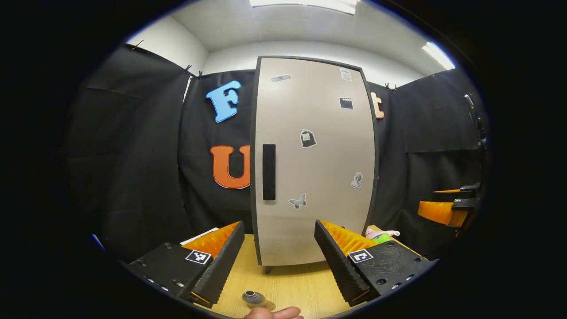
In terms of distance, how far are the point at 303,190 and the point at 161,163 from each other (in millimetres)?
815

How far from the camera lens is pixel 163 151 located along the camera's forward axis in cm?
62.6

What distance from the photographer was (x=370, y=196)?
0.372m

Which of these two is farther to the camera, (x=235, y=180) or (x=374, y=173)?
(x=235, y=180)

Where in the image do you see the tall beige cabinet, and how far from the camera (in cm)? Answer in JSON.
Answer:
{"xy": [314, 168], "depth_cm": 35.8}

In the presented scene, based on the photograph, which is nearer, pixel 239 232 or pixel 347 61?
pixel 239 232

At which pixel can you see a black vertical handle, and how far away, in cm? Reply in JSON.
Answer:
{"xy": [269, 172], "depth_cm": 34.6}

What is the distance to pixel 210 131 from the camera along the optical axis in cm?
81.2

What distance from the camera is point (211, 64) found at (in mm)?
830

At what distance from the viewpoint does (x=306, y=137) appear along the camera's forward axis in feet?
1.160

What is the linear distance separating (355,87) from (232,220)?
996mm

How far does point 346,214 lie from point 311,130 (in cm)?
30.0

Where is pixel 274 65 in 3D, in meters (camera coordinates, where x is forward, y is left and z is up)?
(0.343, 0.023, 0.332)

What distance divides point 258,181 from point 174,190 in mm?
730

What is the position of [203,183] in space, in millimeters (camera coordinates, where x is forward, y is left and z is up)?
(789, 502, -163)

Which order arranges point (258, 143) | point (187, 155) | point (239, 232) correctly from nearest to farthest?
point (239, 232), point (258, 143), point (187, 155)

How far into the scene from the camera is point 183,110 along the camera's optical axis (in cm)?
77.9

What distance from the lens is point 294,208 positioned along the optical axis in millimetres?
357

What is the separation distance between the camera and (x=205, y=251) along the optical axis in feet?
0.245
